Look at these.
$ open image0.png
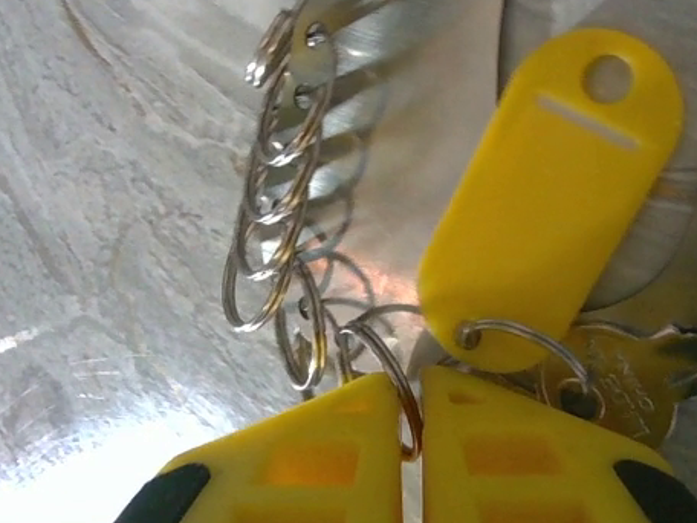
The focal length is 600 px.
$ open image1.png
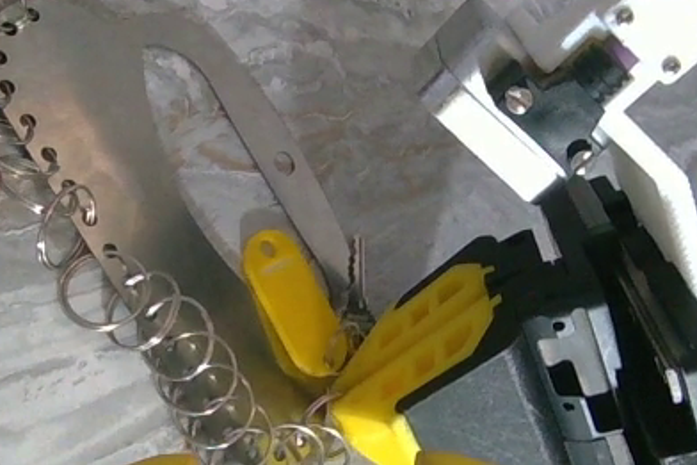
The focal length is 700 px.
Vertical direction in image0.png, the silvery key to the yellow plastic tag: up.
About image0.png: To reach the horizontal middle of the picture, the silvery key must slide left.
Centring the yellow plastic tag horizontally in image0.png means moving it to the left.
